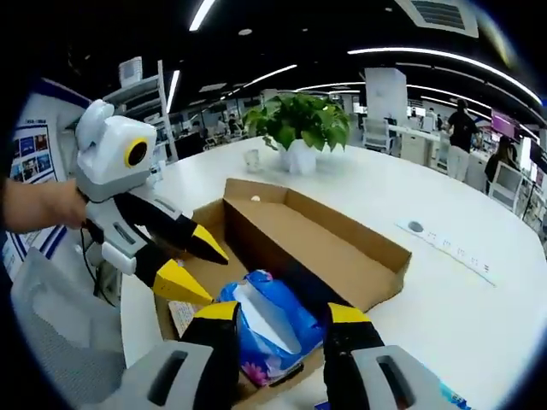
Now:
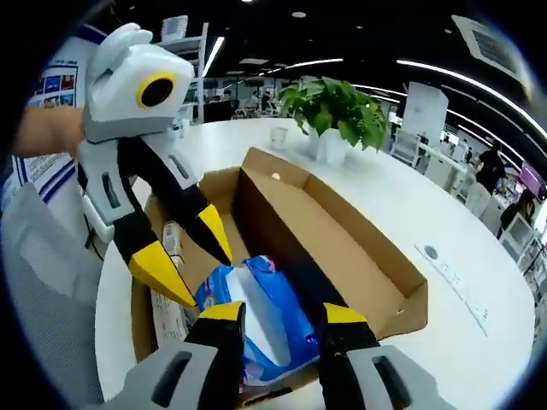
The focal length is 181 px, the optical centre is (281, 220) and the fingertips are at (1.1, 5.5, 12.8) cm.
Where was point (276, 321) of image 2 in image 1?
[283, 320]
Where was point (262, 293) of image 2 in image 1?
[266, 300]
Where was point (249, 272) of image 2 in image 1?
[251, 285]
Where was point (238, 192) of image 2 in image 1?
[227, 224]
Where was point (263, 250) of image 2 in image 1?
[260, 266]
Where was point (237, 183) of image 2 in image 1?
[224, 214]
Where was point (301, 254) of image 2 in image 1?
[292, 262]
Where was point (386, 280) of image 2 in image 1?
[376, 265]
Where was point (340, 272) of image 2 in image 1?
[330, 269]
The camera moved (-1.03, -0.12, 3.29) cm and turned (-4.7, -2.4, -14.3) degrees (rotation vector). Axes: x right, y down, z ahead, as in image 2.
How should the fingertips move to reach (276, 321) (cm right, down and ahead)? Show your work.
Match in image 1: (283, 320)
Lens distortion: large, but it mostly cancels out here
Corrected for the turn = (283, 320) rotated by (4.7, 2.4, 14.3) degrees = (268, 300)
Shift in y = 300 - 321 = -21 px
Pixels from centre = 300 - 220 = 80 px
Depth = (focal length · move down - pixels from centre · move ahead) / shift = (181 · (-0.12) - 80 · 3.29) / (-21) = (-21.72 - 263.2) / (-21) = -284.92 / (-21) = 13.6 cm
Right of the camera ≈ -0.5 cm
Down from the camera ≈ 8.6 cm
Offset = (right, down, depth) - fingertips = (-0.5, 8.6, 13.6) - (1.1, 5.5, 12.8) = (-1.6, 3.1, 0.8) cm
If I closed now, would that point be between the fingertips? no
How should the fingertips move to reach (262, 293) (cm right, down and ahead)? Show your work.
Match in image 1: (266, 300)
Lens distortion: small
Corrected for the turn = (266, 300) rotated by (4.7, 2.4, 14.3) degrees = (257, 278)
Shift in y = 278 - 293 = -15 px
Pixels from centre = 278 - 220 = 58 px
Depth = (focal length · move down - pixels from centre · move ahead) / shift = (181 · (-0.12) - 58 · 3.29) / (-15) = (-21.72 - 190.82) / (-15) = -212.54 / (-15) = 14.2 cm
Right of the camera ≈ -1.6 cm
Down from the camera ≈ 6.1 cm
Offset = (right, down, depth) - fingertips = (-1.6, 6.1, 14.2) - (1.1, 5.5, 12.8) = (-2.7, 0.6, 1.4) cm
If I closed now, would that point be between the fingertips? maybe
